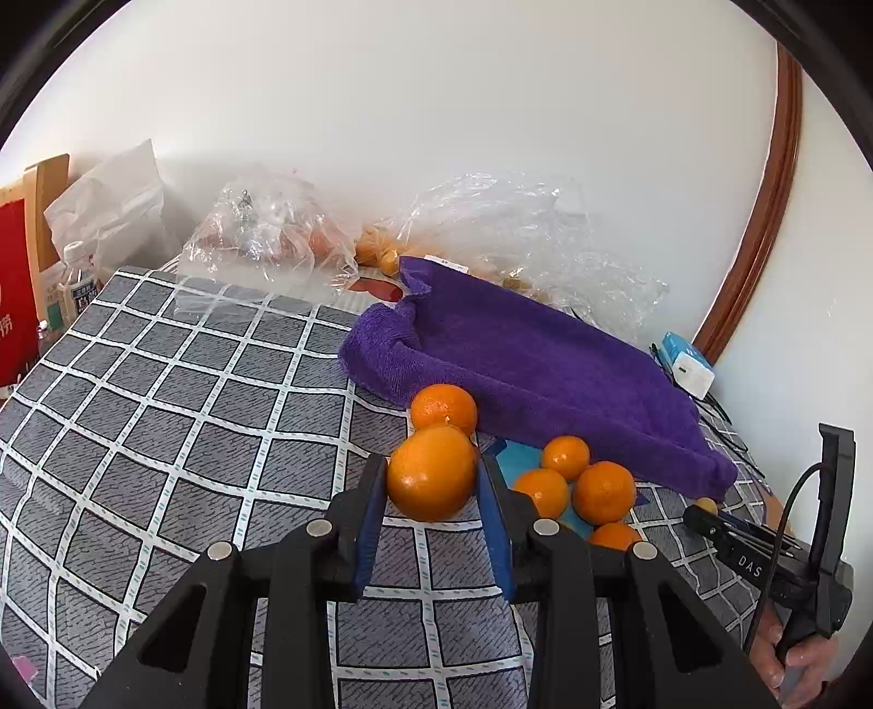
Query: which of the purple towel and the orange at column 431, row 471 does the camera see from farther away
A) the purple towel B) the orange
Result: A)
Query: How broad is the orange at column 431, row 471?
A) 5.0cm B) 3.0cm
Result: B)
